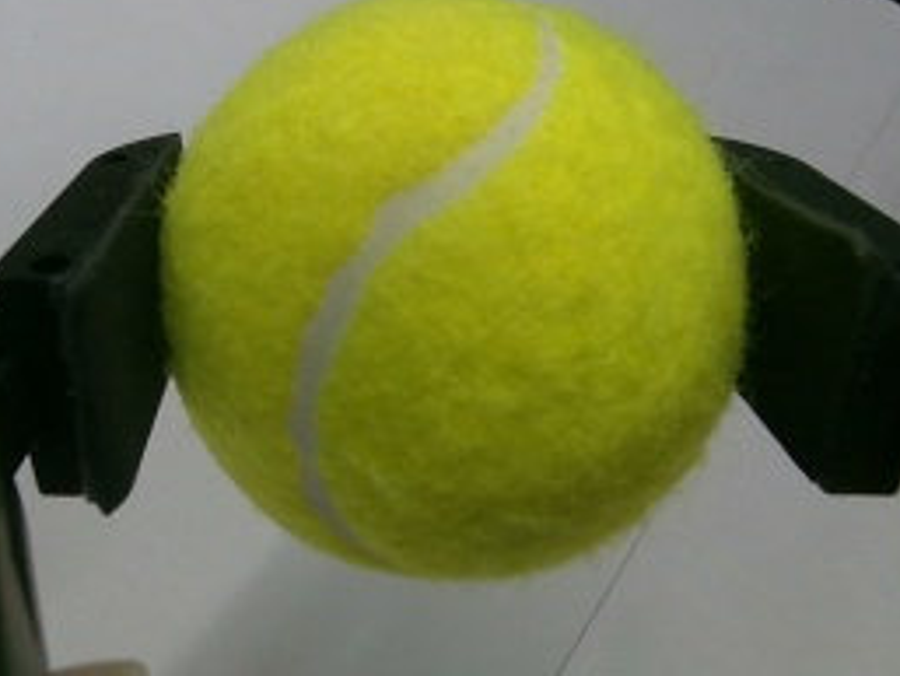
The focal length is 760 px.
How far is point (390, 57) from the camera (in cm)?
7.9
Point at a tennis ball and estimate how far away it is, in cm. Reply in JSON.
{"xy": [453, 246], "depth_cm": 7.3}
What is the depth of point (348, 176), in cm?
7.5
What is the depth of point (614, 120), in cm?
7.8
